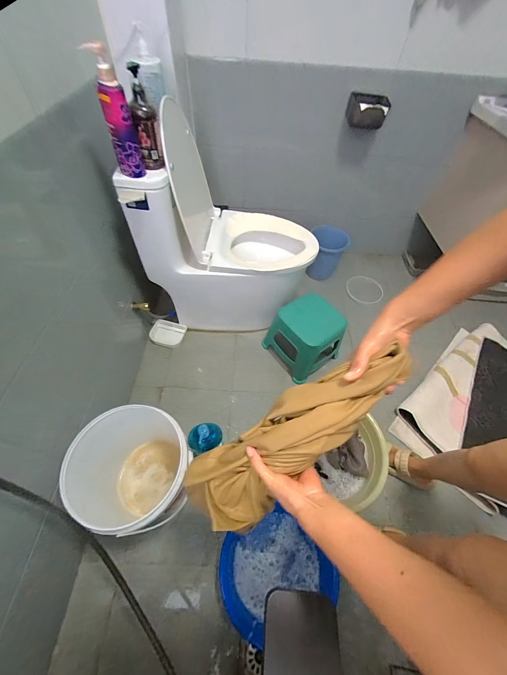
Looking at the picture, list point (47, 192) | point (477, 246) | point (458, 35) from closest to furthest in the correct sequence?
point (477, 246)
point (47, 192)
point (458, 35)

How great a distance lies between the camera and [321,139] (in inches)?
50.60

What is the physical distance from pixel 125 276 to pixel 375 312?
4.046ft

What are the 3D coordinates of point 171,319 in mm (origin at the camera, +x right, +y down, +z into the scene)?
(-384, -85, 1252)

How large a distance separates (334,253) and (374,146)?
20.24 inches

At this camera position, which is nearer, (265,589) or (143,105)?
(143,105)

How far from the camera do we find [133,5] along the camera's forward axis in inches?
29.14

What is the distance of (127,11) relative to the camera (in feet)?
2.51

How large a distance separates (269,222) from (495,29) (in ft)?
3.12

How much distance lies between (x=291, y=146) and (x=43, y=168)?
1058 mm

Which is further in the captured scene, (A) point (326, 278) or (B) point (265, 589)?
(A) point (326, 278)

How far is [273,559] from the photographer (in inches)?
32.25

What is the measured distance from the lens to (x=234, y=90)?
98.4 cm

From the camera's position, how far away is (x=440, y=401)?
1.14m

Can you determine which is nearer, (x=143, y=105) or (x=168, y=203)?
(x=143, y=105)

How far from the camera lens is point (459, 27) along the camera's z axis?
2.866ft

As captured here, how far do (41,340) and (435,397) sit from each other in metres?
1.66

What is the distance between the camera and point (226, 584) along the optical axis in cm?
76.1

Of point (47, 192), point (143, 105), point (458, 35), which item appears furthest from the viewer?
point (458, 35)

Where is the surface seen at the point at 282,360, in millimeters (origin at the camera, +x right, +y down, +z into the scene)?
(129, 105, 1189)

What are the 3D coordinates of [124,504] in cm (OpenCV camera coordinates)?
(-41.8, 54.1, 86.0)

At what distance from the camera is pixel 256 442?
399 millimetres

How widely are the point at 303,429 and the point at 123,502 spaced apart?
0.80m
